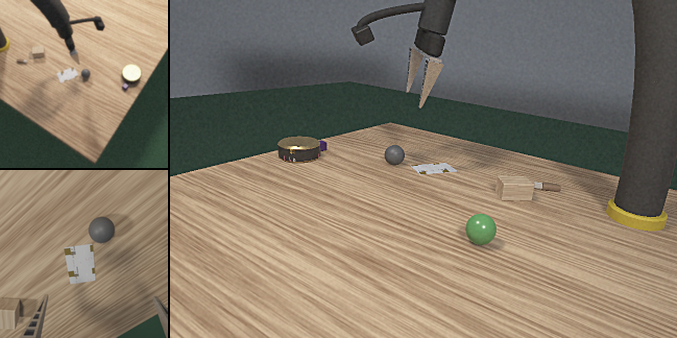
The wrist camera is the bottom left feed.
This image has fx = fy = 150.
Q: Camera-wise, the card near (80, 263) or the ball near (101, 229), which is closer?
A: The ball
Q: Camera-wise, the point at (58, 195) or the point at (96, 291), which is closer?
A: The point at (58, 195)
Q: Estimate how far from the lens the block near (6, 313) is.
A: Approximately 283mm
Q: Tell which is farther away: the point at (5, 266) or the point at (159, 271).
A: The point at (159, 271)
